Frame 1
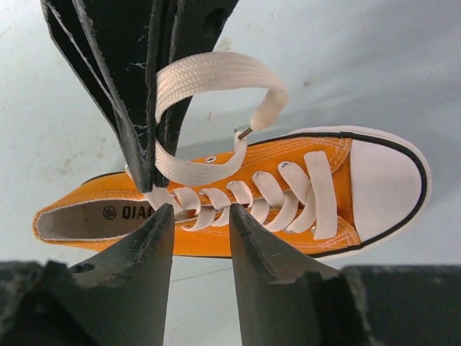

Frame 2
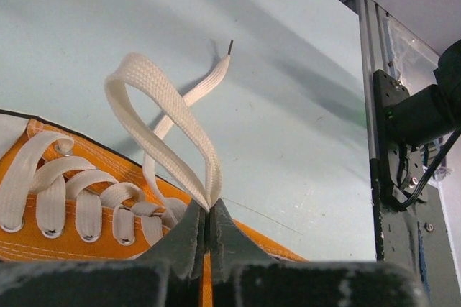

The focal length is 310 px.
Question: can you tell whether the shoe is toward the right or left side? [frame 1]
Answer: Right

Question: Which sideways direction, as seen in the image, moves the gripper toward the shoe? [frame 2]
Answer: Left

